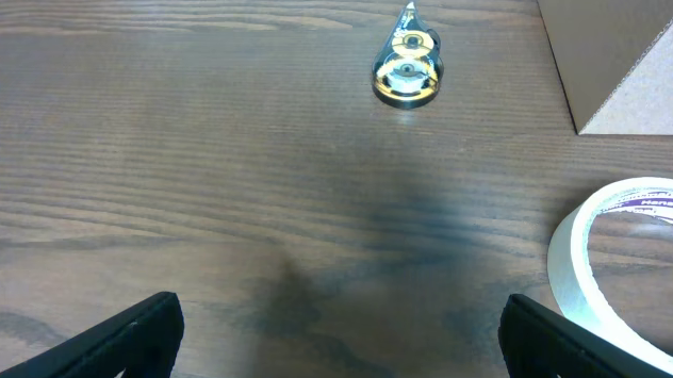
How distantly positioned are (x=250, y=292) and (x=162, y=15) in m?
0.263

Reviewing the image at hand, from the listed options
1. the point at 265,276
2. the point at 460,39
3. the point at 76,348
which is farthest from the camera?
the point at 460,39

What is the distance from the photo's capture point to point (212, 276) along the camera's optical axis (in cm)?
18.5

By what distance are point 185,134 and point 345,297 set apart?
154 millimetres

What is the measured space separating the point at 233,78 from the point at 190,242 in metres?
0.127

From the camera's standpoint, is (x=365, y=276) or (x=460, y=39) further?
(x=460, y=39)

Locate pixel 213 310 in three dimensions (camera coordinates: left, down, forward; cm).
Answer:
(6.3, 6.2, 17.7)

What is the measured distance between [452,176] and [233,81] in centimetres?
16.9

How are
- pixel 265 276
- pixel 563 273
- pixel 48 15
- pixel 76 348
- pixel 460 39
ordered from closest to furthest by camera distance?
pixel 76 348, pixel 563 273, pixel 265 276, pixel 460 39, pixel 48 15

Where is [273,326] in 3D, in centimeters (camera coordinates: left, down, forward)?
(3.1, 6.8, 17.0)

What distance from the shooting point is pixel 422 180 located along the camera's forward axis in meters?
0.201

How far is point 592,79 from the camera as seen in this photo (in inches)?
7.36

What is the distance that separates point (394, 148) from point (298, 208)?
6.9cm

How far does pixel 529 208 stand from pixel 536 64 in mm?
112

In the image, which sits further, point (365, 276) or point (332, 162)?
point (332, 162)

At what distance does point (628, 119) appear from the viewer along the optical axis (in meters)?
0.188

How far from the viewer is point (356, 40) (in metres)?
0.263

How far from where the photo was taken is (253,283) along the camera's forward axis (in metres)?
0.182

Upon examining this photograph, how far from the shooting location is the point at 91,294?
0.614 feet

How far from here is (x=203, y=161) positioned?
0.223m

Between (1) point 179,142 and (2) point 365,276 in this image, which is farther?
(1) point 179,142

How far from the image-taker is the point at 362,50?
257mm

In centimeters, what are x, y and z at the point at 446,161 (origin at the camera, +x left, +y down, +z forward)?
(-6.6, -1.6, 20.5)
